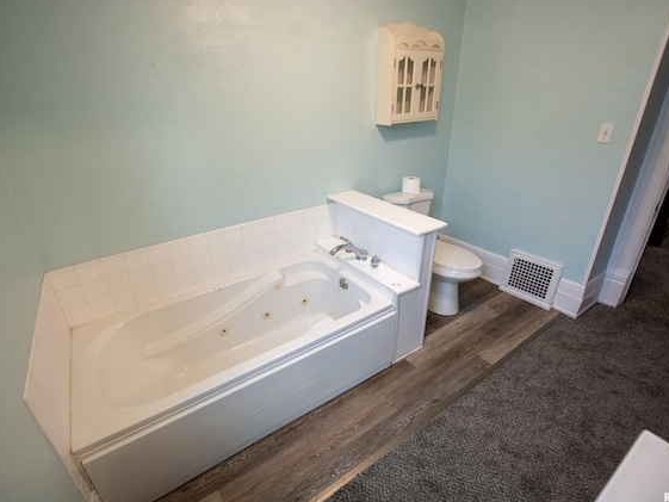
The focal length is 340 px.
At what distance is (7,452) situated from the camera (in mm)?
733

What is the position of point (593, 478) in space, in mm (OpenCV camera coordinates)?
(1030, 910, 1406)

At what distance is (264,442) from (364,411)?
49 cm

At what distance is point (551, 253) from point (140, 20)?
2.65 m

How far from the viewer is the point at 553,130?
2158 millimetres

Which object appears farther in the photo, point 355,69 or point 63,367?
point 355,69

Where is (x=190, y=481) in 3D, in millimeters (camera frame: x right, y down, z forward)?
(-602, 956, 1392)

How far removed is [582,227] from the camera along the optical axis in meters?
2.19

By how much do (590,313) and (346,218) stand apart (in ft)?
5.87

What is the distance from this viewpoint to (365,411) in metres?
1.68

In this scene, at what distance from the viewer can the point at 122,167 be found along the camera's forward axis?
1.49m

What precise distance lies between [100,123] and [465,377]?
2.15m

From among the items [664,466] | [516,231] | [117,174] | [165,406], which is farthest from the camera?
[516,231]

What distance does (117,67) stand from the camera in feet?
4.48

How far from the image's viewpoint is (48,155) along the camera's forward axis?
133cm

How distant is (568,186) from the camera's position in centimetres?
219

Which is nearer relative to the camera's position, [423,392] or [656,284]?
[423,392]

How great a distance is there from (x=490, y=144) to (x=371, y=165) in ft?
2.95

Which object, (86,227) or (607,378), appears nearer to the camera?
(86,227)

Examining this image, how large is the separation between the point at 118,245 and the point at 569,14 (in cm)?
267

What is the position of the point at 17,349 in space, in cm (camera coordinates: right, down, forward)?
(-89, 28, 92)

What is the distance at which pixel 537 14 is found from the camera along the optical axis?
2040mm

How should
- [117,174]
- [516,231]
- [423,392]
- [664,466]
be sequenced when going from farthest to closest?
[516,231]
[423,392]
[117,174]
[664,466]
